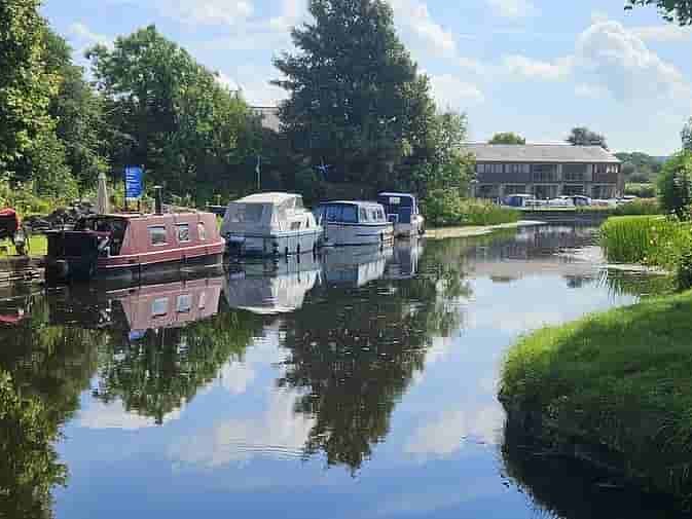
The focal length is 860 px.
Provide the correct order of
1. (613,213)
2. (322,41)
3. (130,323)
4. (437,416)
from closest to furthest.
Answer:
1. (437,416)
2. (130,323)
3. (322,41)
4. (613,213)

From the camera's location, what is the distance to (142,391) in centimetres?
1083

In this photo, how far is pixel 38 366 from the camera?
12.1 metres

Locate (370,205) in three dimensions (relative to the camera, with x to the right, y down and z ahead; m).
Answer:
(1.11, -2.46, 38.55)

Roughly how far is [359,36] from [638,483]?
43976mm

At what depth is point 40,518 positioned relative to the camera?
674 cm

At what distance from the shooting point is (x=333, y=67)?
48331 millimetres

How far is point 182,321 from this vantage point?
16289mm

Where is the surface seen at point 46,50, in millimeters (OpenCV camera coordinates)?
(-12941, -9030, 37223)

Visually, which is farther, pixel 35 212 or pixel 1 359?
pixel 35 212

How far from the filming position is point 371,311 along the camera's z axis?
57.0 ft

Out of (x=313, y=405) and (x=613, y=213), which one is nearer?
(x=313, y=405)

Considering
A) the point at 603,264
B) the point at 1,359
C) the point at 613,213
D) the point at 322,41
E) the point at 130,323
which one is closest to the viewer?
the point at 1,359

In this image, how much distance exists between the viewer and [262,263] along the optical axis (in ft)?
94.5

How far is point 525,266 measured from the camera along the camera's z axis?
2756cm

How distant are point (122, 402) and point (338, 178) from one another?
129 feet

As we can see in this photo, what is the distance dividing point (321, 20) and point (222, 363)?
130ft

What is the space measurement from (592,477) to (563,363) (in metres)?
1.53

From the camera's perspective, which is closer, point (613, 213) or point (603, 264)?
point (603, 264)

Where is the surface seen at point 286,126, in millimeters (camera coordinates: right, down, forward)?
(-3446, -7667, 49502)

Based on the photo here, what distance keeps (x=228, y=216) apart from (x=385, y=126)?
761 inches

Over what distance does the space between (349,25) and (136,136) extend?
45.0 feet

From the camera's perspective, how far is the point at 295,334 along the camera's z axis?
48.7 ft
